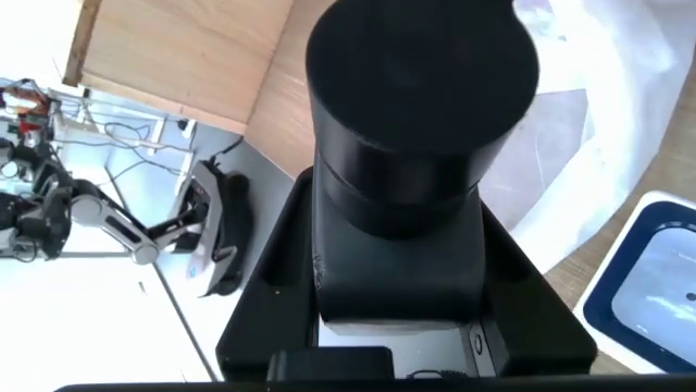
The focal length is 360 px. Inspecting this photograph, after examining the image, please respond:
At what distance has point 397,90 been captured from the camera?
0.05 m

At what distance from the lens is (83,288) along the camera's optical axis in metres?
2.07

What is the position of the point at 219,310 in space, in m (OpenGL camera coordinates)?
(-0.647, -0.597, -1.814)

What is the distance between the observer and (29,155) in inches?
51.98

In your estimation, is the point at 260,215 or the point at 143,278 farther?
the point at 143,278

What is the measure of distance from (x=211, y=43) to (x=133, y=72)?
0.12 m

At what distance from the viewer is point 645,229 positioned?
0.665 feet

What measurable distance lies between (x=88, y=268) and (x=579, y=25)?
8.857 feet

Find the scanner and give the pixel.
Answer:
[407, 196]

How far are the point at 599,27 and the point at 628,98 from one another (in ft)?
0.18

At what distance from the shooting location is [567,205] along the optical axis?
0.24 m

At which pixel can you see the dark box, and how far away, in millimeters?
(402, 250), 76 millimeters

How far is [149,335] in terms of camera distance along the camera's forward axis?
78.90 inches

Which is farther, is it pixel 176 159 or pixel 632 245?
pixel 176 159

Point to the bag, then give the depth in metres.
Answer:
[609, 98], 0.223 metres

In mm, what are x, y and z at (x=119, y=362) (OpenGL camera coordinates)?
(-1166, -864, -1810)

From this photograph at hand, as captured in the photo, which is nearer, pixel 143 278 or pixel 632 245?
pixel 632 245

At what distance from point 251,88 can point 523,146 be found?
0.46 meters

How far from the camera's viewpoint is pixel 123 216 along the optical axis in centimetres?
142.3

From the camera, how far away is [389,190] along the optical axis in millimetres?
56
